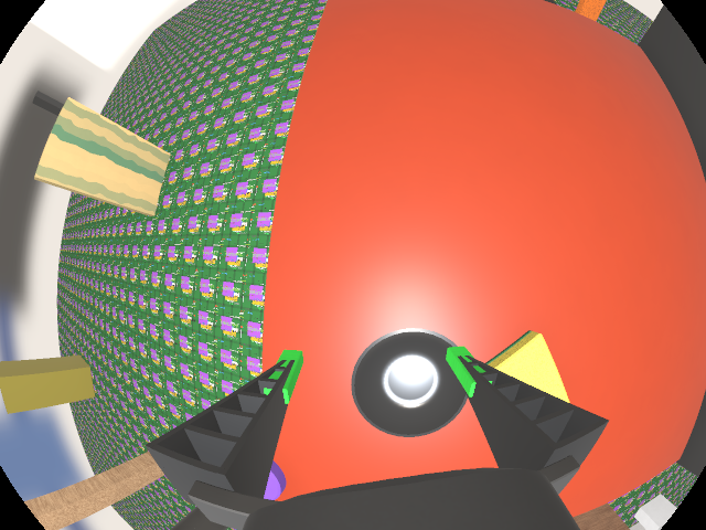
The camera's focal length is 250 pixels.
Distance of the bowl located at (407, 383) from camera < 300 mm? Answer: Yes
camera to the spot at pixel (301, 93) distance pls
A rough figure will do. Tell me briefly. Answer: Looks like 287 mm.
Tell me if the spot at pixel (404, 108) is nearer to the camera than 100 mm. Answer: No
